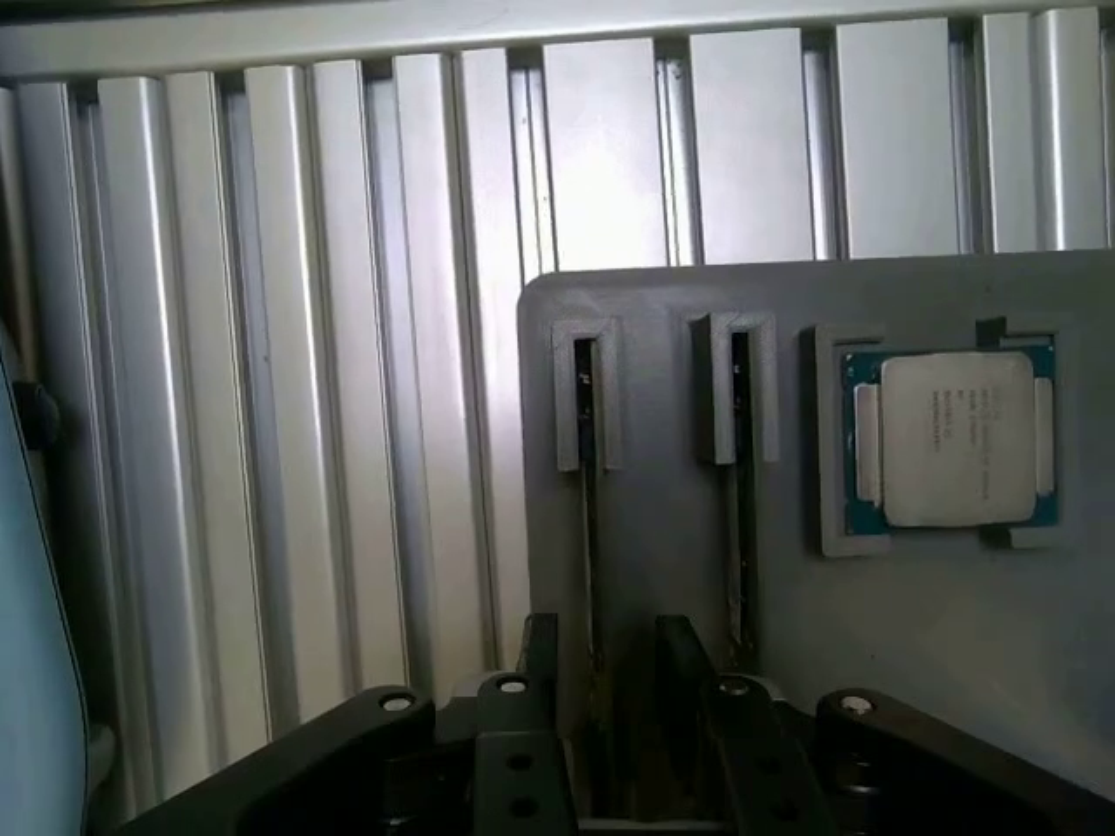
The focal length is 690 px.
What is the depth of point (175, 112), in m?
0.186
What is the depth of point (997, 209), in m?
0.186
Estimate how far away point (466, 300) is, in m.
0.188
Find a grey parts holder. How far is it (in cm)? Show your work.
Position in the image: (981, 631)
Opposite edges: (817, 263), (817, 699)
Size in the image = 699 - 263 = 436 px
Actual size: about 11.6 cm
Depth = focal length * actual size / size in the image = 690 * 11.6 / 436 = 18.4 cm
